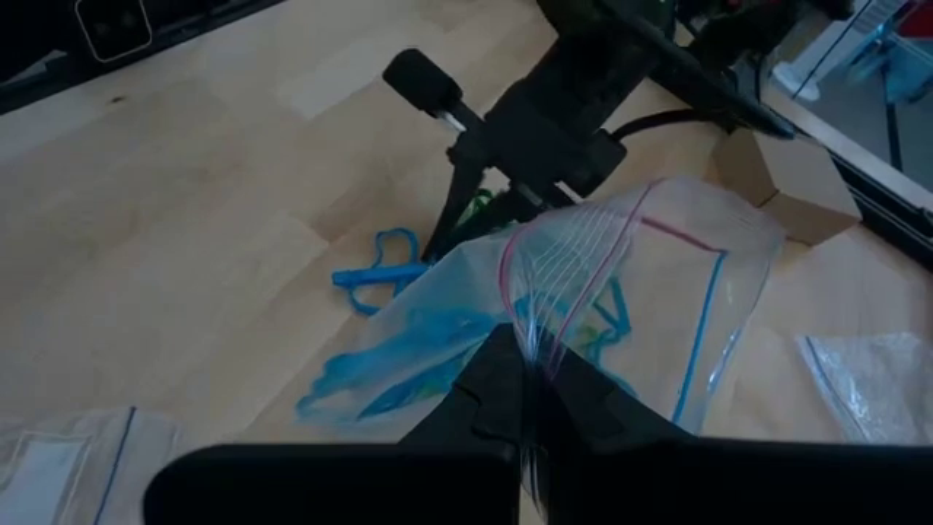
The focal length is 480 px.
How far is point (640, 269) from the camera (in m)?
0.390
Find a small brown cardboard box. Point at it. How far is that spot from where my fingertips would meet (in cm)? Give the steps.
Where the fingertips would meet: pixel (517, 345), depth ≈ 10.9 cm
Small brown cardboard box: pixel (779, 172), depth ≈ 45.3 cm
Ahead = object depth − fingertip depth = 45.3 − 10.9 = 34.4 cm
Right of the fingertips ≈ 28.7 cm
Down from the fingertips ≈ -10.7 cm
Distance = √(ahead² + right² + down²) = √(34.4² + 28.7² + (-10.7)²) = 46.1 cm
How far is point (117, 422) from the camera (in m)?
0.216
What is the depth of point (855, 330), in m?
0.447
